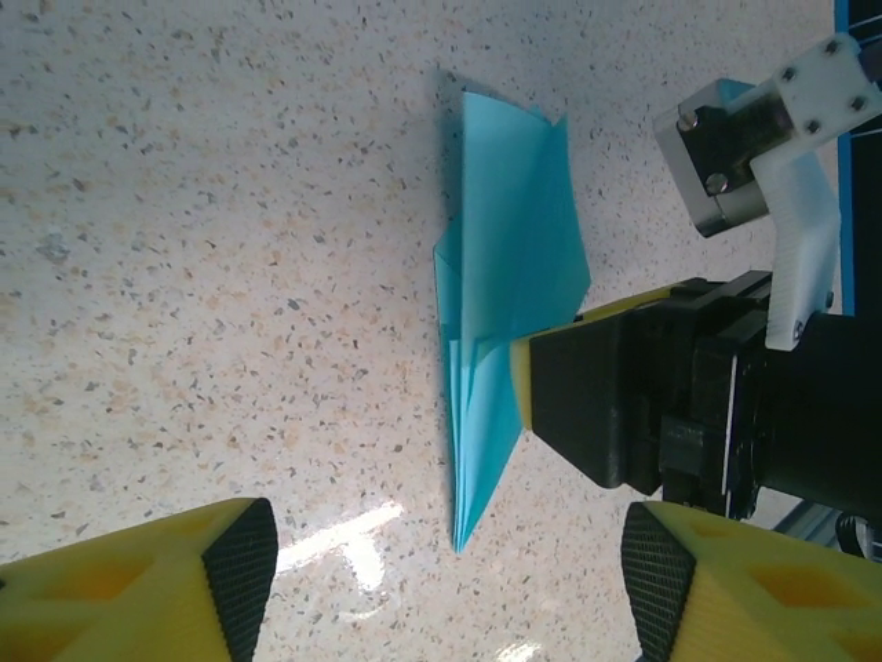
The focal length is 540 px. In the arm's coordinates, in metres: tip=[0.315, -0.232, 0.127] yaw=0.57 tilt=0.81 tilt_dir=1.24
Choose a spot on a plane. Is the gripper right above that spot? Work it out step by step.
Plane: at (510, 262)
Spot straight below the gripper: (236, 429)
Error right in the image: about 0.126 m
Error up in the image: about 0.067 m
Image right, in the arm's axes = (cos(yaw), sin(yaw)) = (cos(0.57), sin(0.57)) = (0.842, 0.540)
Image up, in the arm's axes = (-sin(yaw), cos(yaw)) = (-0.540, 0.842)
Move = error right * image right + error up * image up = 0.126 * (0.842, 0.540) + 0.067 * (-0.540, 0.842) = (0.070, 0.124) m
New position = tip + move = (0.315, -0.232) + (0.070, 0.124) = (0.385, -0.108) m
Length of the move = sqrt(0.070^2 + 0.124^2) = 0.142 m
Lined up (within 0.02 m)? 0.142 >= 0.02, so no
